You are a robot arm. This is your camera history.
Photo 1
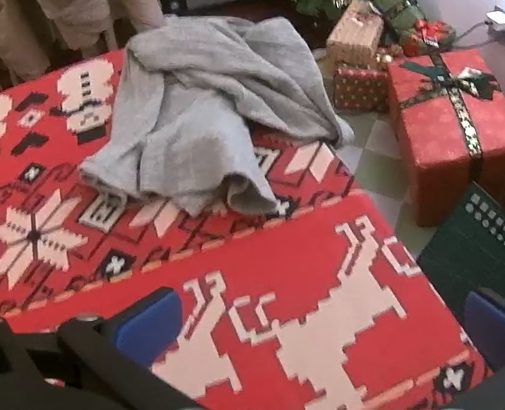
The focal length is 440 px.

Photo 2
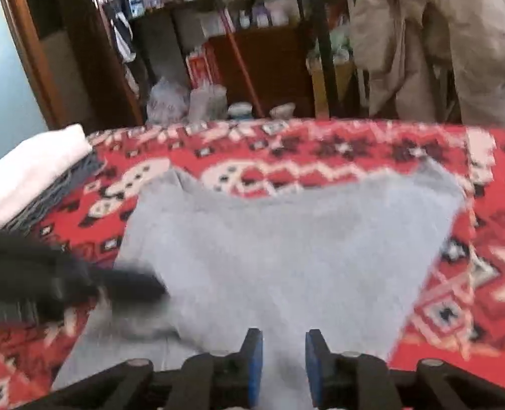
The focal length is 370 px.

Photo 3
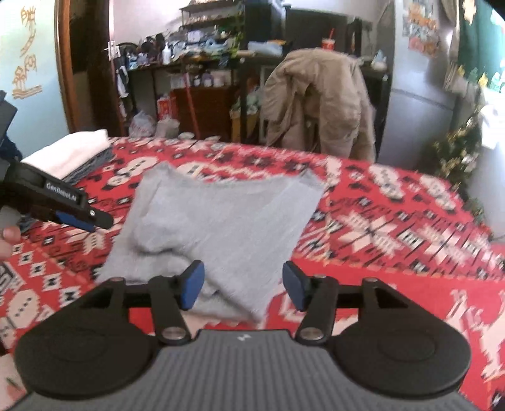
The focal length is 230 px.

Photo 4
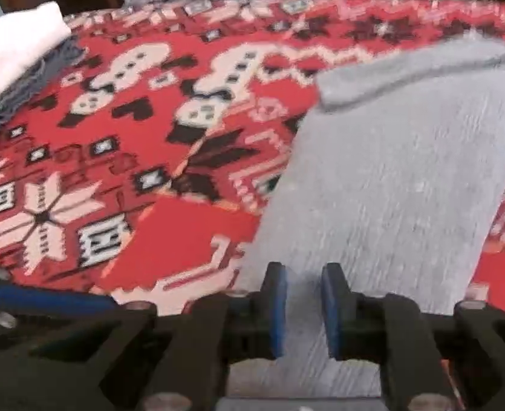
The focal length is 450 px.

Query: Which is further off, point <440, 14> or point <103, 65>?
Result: point <103, 65>
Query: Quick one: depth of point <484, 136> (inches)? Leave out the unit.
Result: 7.7
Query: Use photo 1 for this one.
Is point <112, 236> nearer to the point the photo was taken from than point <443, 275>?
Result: Yep.
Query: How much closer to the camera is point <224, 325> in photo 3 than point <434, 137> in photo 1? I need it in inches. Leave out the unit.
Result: 22.9
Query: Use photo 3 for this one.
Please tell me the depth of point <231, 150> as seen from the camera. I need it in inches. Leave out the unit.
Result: 20.0
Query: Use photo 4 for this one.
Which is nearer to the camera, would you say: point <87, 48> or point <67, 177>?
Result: point <67, 177>
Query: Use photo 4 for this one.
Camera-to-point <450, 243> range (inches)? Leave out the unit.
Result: 6.9
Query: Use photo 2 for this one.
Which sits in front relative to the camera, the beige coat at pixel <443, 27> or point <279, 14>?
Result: beige coat at pixel <443, 27>
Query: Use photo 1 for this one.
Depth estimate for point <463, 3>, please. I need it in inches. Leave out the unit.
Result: 37.8
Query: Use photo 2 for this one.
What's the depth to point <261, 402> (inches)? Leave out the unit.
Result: 6.4
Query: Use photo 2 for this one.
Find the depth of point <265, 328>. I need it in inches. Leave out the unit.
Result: 7.7
